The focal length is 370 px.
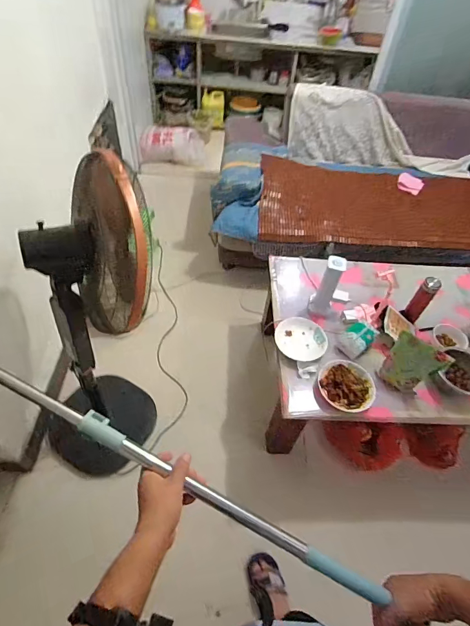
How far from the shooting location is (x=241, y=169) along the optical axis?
82.23 inches

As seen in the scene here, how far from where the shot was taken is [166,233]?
2722 mm

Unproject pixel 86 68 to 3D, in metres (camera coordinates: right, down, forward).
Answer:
(-0.771, -1.266, 1.925)

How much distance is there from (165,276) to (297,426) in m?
1.17

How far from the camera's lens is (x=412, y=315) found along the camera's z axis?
1621mm

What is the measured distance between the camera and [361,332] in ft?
4.67

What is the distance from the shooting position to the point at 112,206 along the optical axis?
953 millimetres

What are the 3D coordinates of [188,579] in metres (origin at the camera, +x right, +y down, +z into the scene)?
(-0.174, 0.991, 1.383)

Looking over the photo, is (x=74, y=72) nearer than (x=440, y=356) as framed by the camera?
No

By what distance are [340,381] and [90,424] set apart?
978 millimetres

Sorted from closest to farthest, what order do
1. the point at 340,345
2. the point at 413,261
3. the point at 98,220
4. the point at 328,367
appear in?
the point at 98,220 < the point at 328,367 < the point at 340,345 < the point at 413,261

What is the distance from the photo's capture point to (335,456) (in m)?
1.77

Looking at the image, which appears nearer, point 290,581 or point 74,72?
point 290,581

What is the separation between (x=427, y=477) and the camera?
168.8 centimetres

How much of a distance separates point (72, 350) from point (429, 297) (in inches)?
53.65

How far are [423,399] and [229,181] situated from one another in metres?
1.48

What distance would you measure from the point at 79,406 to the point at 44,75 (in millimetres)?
1463

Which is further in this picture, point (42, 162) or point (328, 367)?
point (42, 162)

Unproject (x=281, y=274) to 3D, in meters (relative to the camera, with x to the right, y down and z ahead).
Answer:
(0.214, -0.176, 1.702)

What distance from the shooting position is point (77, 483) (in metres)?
1.55

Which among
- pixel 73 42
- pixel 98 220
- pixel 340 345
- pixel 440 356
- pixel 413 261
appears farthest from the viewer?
pixel 413 261

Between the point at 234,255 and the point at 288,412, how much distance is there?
1.15 metres

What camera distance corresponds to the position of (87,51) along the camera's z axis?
6.302ft
